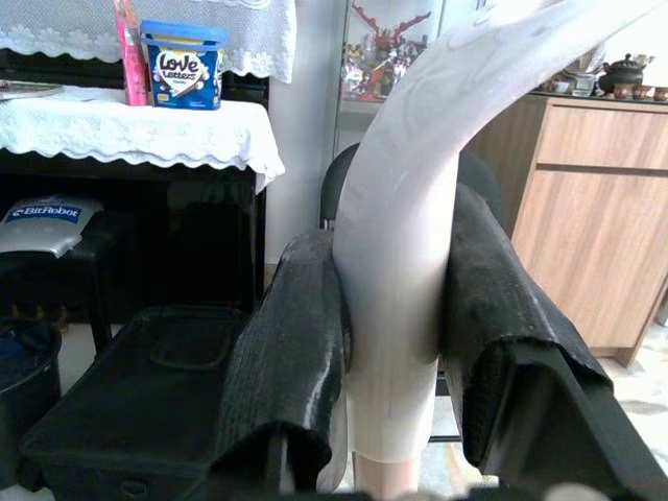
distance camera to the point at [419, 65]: 6.4 cm.
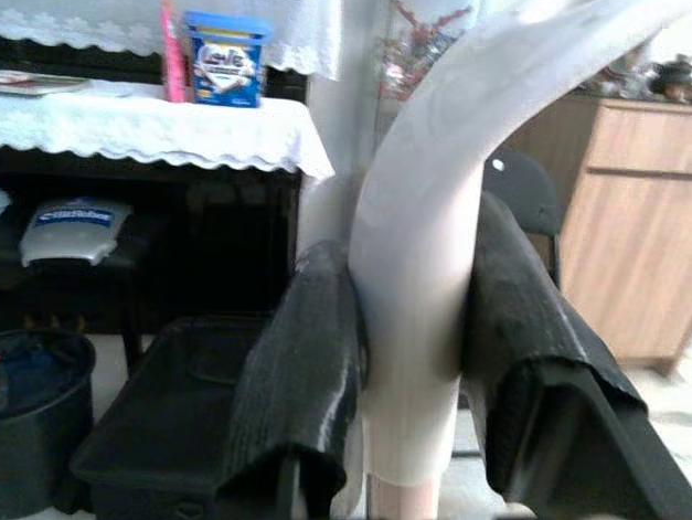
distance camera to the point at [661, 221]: 119.1 cm.
